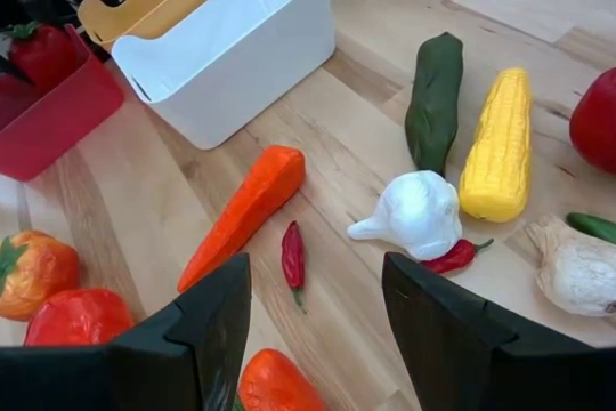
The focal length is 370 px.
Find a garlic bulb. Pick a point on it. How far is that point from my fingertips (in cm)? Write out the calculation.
Where the fingertips would meet: at (317, 271), depth ≈ 10.9 cm
Garlic bulb: at (414, 215), depth ≈ 21.3 cm
Ahead = object depth - fingertip depth = 21.3 - 10.9 = 10.4 cm
Right of the fingertips ≈ 6.6 cm
Down from the fingertips ≈ -1.4 cm
Distance = √(ahead² + right² + down²) = √(10.4² + 6.6² + (-1.4)²) = 12.4 cm
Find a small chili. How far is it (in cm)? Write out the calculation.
Position in the image: (294, 254)
Opposite edges: (293, 222), (293, 293)
Apparent size = 293 - 222 = 71 px
Physical size ≈ 5.5 cm
Depth = focal length × physical size / apparent size = 370 × 5.5 / 71 = 28.7 cm
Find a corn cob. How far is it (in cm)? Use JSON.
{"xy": [496, 142], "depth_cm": 23.5}
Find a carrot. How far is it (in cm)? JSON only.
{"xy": [244, 211], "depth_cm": 29.3}
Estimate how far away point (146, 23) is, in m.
0.384
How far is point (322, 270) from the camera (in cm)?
27.2
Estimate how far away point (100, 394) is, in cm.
3.7
